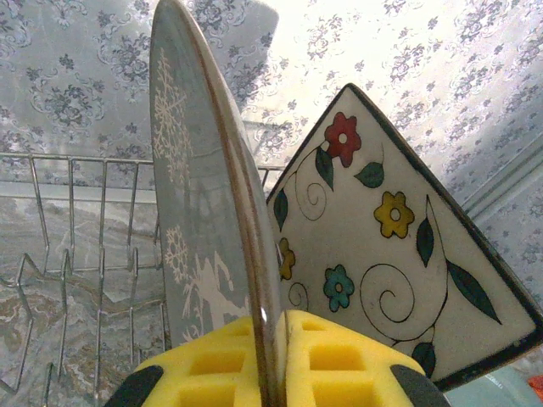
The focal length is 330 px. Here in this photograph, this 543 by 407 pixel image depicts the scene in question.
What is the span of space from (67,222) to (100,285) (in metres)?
0.09

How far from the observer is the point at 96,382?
263 millimetres

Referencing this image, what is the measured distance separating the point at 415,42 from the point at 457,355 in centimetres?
33.3

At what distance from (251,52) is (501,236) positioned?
0.61m

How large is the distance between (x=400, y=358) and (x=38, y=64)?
0.36 meters

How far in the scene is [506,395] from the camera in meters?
0.40

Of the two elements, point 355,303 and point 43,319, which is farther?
point 43,319

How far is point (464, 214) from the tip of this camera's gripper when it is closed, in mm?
145

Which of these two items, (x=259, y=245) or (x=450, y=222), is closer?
(x=259, y=245)

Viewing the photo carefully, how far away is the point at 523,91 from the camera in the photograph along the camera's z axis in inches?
18.68

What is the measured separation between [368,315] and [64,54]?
13.33 inches

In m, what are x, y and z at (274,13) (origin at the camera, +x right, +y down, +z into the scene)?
(0.002, -0.180, 0.310)

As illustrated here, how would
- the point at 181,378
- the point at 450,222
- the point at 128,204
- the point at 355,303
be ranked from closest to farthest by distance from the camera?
1. the point at 181,378
2. the point at 450,222
3. the point at 355,303
4. the point at 128,204

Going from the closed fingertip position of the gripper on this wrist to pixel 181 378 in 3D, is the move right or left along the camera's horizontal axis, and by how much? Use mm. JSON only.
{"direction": "left", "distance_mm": 17}

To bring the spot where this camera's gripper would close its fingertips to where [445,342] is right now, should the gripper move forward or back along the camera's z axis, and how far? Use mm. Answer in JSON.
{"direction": "forward", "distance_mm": 95}

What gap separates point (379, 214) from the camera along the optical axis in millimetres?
239

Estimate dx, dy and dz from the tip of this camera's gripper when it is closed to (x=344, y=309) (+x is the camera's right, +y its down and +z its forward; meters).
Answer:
(0.056, 0.049, 0.170)

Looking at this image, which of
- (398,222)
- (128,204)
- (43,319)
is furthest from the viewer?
(128,204)

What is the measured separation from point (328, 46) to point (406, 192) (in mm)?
210

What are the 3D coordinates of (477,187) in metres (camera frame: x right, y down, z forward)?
(0.409, -0.032, 0.657)

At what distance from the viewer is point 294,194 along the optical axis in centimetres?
32.3

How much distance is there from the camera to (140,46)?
0.996ft

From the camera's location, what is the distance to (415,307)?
210mm

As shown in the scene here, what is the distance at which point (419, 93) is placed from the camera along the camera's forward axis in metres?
0.43

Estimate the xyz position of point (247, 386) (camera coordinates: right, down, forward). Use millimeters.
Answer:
(-4, 32, 57)

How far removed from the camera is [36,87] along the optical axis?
30.8 centimetres

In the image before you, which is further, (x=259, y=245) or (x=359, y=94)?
(x=359, y=94)
